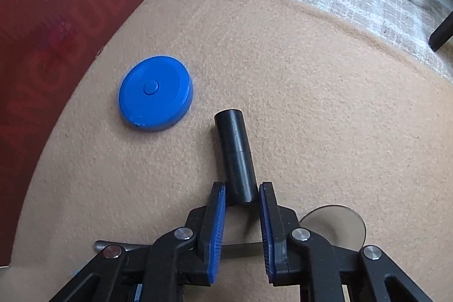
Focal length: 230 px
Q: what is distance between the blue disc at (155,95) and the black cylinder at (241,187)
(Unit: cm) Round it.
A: The blue disc at (155,95) and the black cylinder at (241,187) sit about 7 cm from each other.
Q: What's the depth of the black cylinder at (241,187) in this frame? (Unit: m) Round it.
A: In this image, the depth of the black cylinder at (241,187) is roughly 0.12 m.
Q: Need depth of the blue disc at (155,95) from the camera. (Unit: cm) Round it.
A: The blue disc at (155,95) appears at a camera distance of 14 cm.
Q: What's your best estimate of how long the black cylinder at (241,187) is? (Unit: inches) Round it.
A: At full length, the black cylinder at (241,187) measures close to 2 in.
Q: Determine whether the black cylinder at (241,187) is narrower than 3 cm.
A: yes
